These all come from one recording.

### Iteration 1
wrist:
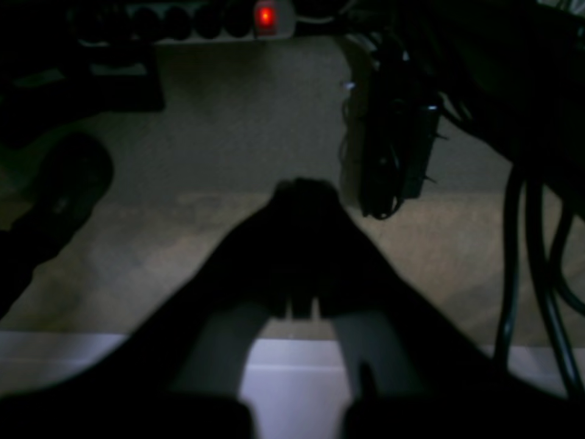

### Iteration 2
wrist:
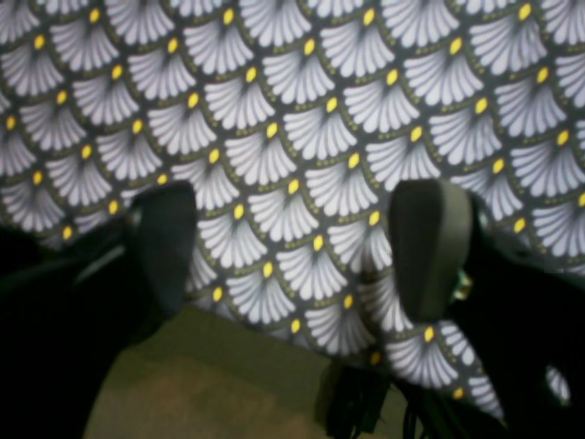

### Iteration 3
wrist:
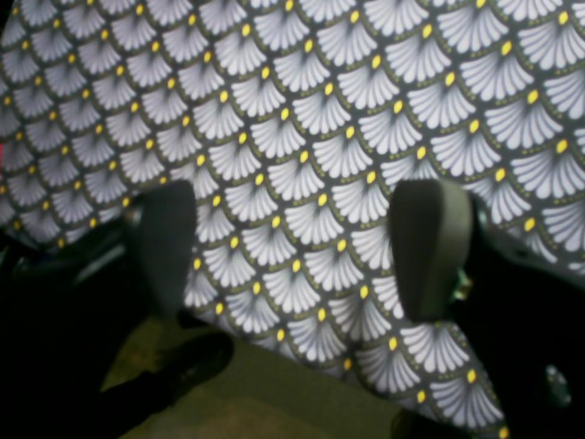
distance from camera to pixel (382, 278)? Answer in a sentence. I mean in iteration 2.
The camera sees pixel (382, 278) at a depth of 0.150m.

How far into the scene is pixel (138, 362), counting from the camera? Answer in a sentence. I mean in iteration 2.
Seen from the camera, pixel (138, 362) lies at a depth of 1.100m.

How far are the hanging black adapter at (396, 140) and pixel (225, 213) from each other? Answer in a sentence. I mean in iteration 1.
Between the hanging black adapter at (396, 140) and pixel (225, 213), the distance is 0.424m.

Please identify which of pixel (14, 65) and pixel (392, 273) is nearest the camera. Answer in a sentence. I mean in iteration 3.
Checking pixel (14, 65) against pixel (392, 273), the one with less depth is pixel (392, 273).

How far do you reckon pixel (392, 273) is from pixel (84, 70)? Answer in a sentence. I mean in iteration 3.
Measured point to point, pixel (392, 273) and pixel (84, 70) are 0.239m apart.

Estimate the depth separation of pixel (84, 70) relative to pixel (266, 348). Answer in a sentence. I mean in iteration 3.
Subtracting the depth of pixel (266, 348) from that of pixel (84, 70) gives 0.038m.

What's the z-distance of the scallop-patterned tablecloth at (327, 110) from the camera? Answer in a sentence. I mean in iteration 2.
The distance between the lens and the scallop-patterned tablecloth at (327, 110) is 0.148m.

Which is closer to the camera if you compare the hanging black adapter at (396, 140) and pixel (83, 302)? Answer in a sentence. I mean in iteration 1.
Of the hanging black adapter at (396, 140) and pixel (83, 302), nearest the camera position is the hanging black adapter at (396, 140).

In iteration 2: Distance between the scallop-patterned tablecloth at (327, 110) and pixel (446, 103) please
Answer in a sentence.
Between the scallop-patterned tablecloth at (327, 110) and pixel (446, 103), the distance is 0.051m.

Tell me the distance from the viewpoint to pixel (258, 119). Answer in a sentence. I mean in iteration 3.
The depth of pixel (258, 119) is 0.195m.

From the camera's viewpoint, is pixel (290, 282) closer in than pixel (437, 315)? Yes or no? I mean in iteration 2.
No.

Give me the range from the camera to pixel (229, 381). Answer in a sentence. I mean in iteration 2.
Measured from the camera, pixel (229, 381) is 1.057m away.

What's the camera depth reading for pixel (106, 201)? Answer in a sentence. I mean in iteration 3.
Pixel (106, 201) lies at roughly 0.216m from the camera.

